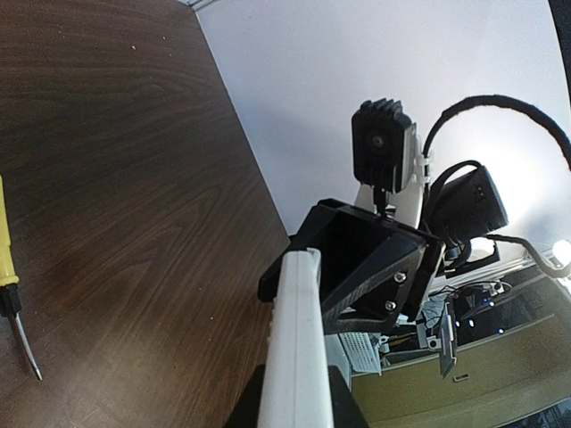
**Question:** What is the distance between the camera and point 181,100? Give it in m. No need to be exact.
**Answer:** about 0.45 metres

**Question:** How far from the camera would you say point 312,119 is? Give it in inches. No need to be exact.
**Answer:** about 28 inches

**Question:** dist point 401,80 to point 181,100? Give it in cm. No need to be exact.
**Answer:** about 52 centimetres

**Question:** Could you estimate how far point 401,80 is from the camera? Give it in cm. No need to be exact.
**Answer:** about 65 centimetres

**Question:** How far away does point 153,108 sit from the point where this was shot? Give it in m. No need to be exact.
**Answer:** about 0.37 metres

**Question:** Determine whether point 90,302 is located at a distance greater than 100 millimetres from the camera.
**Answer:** yes

